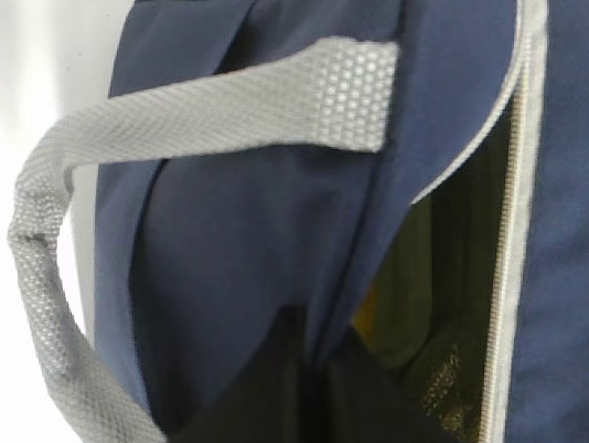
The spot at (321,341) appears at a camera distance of 9.8 cm.
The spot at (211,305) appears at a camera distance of 12.1 cm.
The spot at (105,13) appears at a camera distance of 28.3 cm.
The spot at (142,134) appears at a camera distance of 10.3 cm.
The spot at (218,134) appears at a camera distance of 9.8 cm.
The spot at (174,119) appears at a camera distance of 10.0 cm.
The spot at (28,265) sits 11.2 cm from the camera.
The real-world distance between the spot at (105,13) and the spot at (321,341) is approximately 24.7 cm.
